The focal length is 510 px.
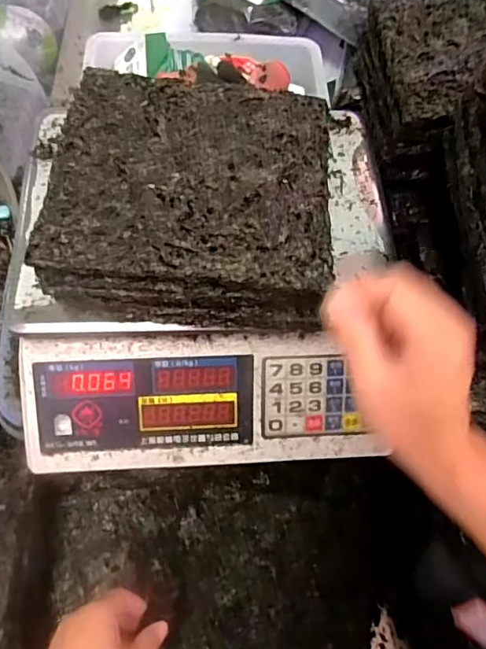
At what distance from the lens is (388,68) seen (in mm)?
490

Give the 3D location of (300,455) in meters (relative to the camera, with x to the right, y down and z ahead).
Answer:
(0.051, 0.117, 0.461)

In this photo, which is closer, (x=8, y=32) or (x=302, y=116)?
(x=302, y=116)

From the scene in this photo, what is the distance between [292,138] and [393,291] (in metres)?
0.171

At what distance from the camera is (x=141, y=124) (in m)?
0.376

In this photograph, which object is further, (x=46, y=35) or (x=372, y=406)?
(x=46, y=35)

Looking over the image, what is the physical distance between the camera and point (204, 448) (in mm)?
445

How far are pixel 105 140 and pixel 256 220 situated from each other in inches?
5.15

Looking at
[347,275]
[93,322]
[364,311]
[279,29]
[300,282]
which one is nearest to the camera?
[364,311]

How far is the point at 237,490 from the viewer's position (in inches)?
22.36

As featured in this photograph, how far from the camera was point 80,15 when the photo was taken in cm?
95.0

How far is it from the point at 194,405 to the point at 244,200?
0.602ft

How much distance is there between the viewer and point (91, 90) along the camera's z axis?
385 millimetres

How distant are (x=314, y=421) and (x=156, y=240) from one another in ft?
0.716

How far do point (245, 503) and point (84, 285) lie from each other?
33.4 cm

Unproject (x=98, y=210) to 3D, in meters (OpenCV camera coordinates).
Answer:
(-0.100, -0.079, 0.344)

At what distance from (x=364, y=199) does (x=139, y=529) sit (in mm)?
394

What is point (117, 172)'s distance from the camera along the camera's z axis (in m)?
0.358

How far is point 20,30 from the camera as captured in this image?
858mm

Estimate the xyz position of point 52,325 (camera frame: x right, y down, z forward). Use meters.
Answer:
(-0.150, 0.000, 0.390)

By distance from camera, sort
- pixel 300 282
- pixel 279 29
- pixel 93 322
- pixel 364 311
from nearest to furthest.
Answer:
pixel 364 311 → pixel 300 282 → pixel 93 322 → pixel 279 29

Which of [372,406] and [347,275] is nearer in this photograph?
[372,406]

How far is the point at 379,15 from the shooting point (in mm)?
518
